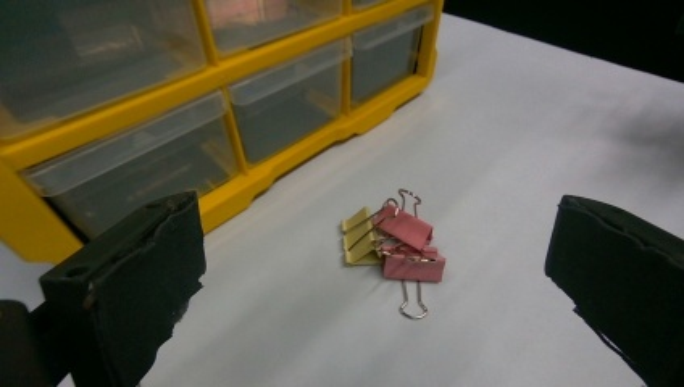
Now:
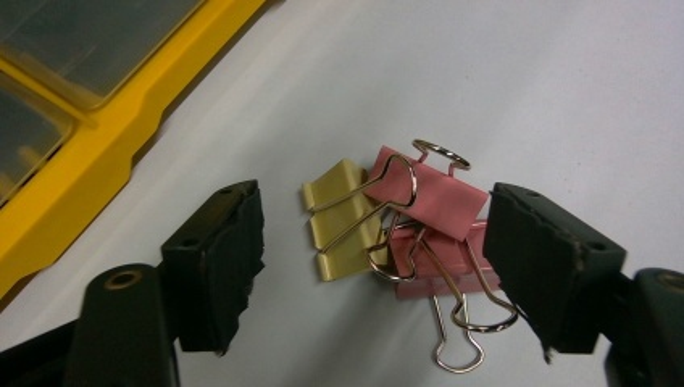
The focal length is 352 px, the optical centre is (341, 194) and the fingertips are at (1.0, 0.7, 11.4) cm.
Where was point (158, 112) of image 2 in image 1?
[273, 177]
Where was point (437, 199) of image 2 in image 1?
[408, 227]
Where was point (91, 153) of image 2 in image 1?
[241, 186]
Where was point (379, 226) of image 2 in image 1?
[379, 235]
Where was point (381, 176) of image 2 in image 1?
[383, 208]
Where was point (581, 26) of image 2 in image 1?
[496, 174]
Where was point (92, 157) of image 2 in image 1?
[241, 187]
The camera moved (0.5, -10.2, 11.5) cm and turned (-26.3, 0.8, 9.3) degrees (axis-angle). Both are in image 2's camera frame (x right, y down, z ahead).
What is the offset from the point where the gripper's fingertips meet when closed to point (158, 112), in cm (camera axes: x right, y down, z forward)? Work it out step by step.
Same point in image 1: (273, 177)
Lens distortion: small
Without the rotation = (273, 177) rotated by (26.3, -0.8, -9.3) degrees = (242, 13)
Shift in y = 13 - 112 = -99 px
Pixels from centre = 13 - 194 = -181 px
Depth = (focal length * move down - pixels from centre * move ahead) / shift = (352 * (-10.2) - (-181) * 11.5) / (-99) = (-3590.4 - (-2081.5)) / (-99) = -1508.9 / (-99) = 15.2 cm
Right of the camera = (x - centre x) * depth / focal length = (158 - 341) * 15.2 / 352 = -7.9 cm
Down from the camera = (y - centre y) * depth / focal length = (112 - 194) * 15.2 / 352 = -3.5 cm
From the fingertips = (right, down, depth) - fingertips = (-7.9, -3.5, 15.2) - (1.0, 0.7, 11.4) = (-8.9, -4.2, 3.8) cm
Between the fingers? no
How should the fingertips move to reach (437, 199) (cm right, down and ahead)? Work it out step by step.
Same point in image 1: (408, 227)
Lens distortion: small
Without the rotation = (408, 227) rotated by (26.3, -0.8, -9.3) degrees = (398, 48)
Shift in y = 48 - 199 = -151 px
Pixels from centre = 48 - 194 = -146 px
Depth = (focal length * move down - pixels from centre * move ahead) / shift = (352 * (-10.2) - (-146) * 11.5) / (-151) = (-3590.4 - (-1679)) / (-151) = -1911.4 / (-151) = 12.7 cm
Right of the camera = (x - centre x) * depth / focal length = (437 - 341) * 12.7 / 352 = 3.5 cm
Down from the camera = (y - centre y) * depth / focal length = (199 - 194) * 12.7 / 352 = 0.2 cm
From the fingertips = (right, down, depth) - fingertips = (3.5, 0.2, 12.7) - (1.0, 0.7, 11.4) = (2.5, -0.5, 1.3) cm
Between the fingers? maybe
